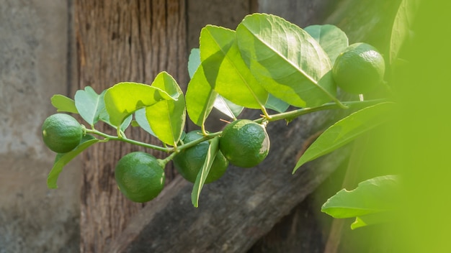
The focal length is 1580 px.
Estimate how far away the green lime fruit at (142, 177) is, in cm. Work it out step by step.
Opposite edges: (139, 151), (139, 202)
Actual span ≈ 3.8 cm
Span in pixels = 202 − 151 = 51 px
Distance = focal length × actual span ÷ span in pixels = 1580 × 3.8 ÷ 51 = 117.7 cm
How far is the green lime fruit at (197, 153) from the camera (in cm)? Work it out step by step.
Opposite edges: (184, 135), (222, 175)
Actual span ≈ 4.0 cm
Span in pixels = √((222 − 184)² + (175 − 135)²) = 55 px
Distance = focal length × actual span ÷ span in pixels = 1580 × 4.0 ÷ 55 = 114.9 cm
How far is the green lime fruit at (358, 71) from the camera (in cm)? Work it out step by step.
Opposite edges: (332, 69), (385, 69)
Actual span ≈ 3.7 cm
Span in pixels = 385 − 332 = 53 px
Distance = focal length × actual span ÷ span in pixels = 1580 × 3.7 ÷ 53 = 110.3 cm
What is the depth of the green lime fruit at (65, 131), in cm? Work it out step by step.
Opposite edges: (42, 133), (83, 133)
Actual span ≈ 3.2 cm
Span in pixels = 83 − 42 = 41 px
Distance = focal length × actual span ÷ span in pixels = 1580 × 3.2 ÷ 41 = 123.3 cm
